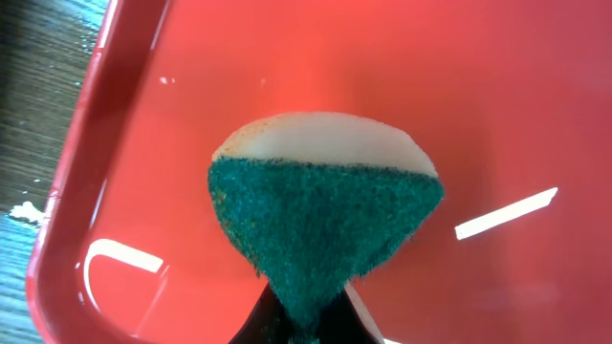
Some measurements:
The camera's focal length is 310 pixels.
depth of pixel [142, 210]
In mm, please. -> 138 mm.
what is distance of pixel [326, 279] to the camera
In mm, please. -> 70 mm.
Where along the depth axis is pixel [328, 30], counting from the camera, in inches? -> 5.1 in.
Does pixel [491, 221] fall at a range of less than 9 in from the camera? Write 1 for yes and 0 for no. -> 1
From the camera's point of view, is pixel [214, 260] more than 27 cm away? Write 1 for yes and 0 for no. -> 0
